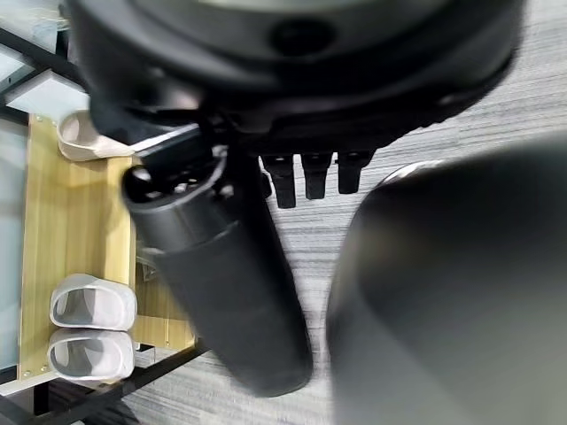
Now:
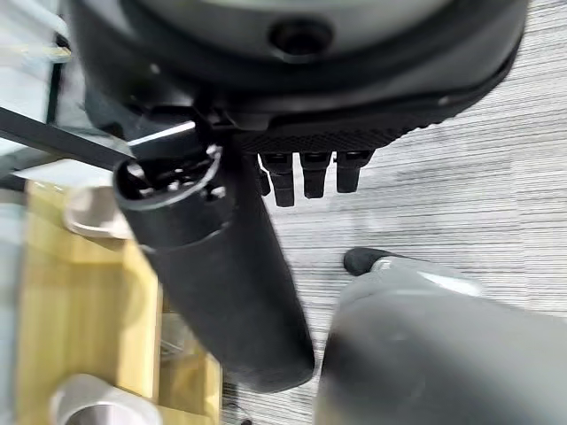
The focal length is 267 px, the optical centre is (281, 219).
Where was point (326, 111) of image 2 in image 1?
on the gripper
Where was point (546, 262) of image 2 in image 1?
hidden
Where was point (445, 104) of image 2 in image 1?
on the gripper
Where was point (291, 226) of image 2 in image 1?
hidden
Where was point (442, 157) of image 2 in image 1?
hidden
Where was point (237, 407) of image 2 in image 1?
hidden
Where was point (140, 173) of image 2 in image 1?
on the gripper
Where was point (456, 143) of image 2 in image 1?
hidden
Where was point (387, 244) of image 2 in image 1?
hidden
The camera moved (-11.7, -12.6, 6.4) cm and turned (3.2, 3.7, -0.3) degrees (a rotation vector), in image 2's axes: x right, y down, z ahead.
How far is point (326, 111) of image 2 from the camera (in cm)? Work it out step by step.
Match in image 1: it moves with the camera, so can't triangulate
Estimated depth ≈ 5.3 cm
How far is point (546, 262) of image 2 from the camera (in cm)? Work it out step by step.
Match in image 1: hidden, so can't triangulate
Estimated depth ≈ 46.9 cm
